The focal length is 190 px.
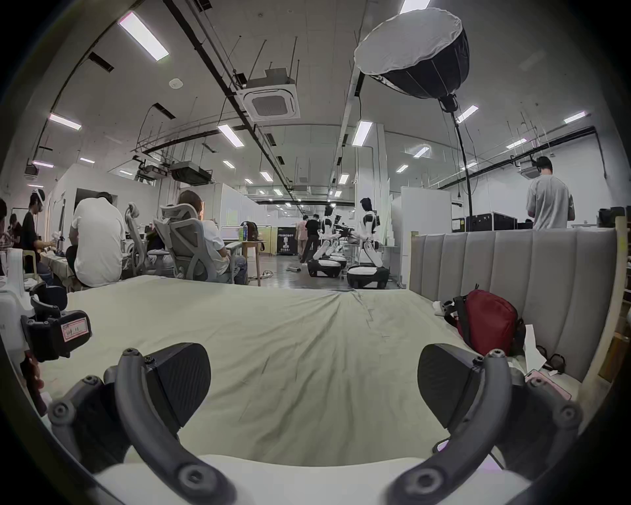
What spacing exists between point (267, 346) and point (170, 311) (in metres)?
0.46

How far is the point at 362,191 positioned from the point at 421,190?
10.419ft

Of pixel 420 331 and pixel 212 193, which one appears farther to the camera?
pixel 212 193

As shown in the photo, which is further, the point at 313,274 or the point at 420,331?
the point at 313,274

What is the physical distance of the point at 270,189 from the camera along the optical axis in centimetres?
760.6

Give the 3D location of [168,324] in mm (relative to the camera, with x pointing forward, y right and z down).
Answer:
(478, -503, 243)

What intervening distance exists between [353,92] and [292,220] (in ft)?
17.64

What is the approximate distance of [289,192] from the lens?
7.63 meters

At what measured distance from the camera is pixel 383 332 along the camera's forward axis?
0.55 metres

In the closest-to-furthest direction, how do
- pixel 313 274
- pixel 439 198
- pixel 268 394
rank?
pixel 268 394, pixel 439 198, pixel 313 274

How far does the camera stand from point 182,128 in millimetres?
4184

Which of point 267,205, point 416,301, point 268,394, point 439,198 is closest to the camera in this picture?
point 268,394

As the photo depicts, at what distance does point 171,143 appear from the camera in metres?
4.01

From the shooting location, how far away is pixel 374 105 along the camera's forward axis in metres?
4.25

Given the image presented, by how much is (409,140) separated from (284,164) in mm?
5141

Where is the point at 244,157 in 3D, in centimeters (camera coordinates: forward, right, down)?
(651.5, -286.3, -381.0)

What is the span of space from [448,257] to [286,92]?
11.055 feet

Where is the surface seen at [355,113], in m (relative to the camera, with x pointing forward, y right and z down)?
(4.593, 1.197, -4.224)

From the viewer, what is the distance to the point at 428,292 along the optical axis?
2.848ft

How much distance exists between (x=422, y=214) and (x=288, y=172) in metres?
6.36

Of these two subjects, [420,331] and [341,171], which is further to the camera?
[341,171]

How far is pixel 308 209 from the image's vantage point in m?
7.66

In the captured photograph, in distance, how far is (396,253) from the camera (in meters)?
3.33
